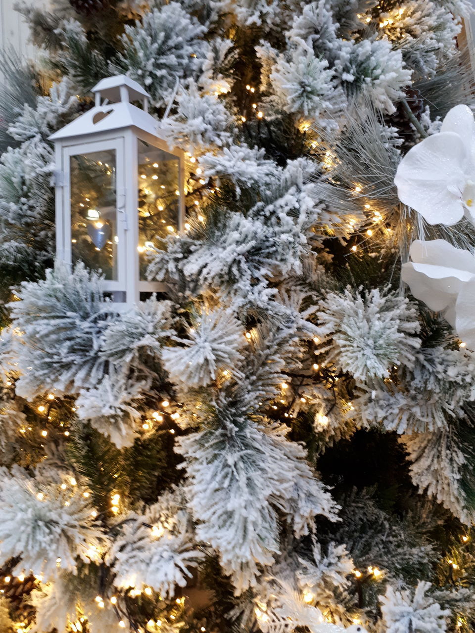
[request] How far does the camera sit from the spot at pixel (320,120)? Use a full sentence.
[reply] The spot at pixel (320,120) appears at a camera distance of 586 mm.
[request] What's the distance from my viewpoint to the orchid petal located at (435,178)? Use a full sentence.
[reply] The depth of the orchid petal located at (435,178) is 480 mm.
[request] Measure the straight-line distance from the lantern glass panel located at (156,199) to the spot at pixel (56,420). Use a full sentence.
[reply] The lantern glass panel located at (156,199) and the spot at pixel (56,420) are 299 mm apart.
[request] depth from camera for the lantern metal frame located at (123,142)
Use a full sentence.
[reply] Measured from the camera, the lantern metal frame located at (123,142) is 557 mm away.
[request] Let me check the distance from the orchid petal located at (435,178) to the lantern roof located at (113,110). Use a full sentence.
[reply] Going straight from the orchid petal located at (435,178) to the lantern roof located at (113,110) covers 316 mm.
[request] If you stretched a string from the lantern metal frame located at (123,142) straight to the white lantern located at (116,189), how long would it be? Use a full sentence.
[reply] The segment joining the lantern metal frame located at (123,142) and the white lantern located at (116,189) has a length of 45 mm.
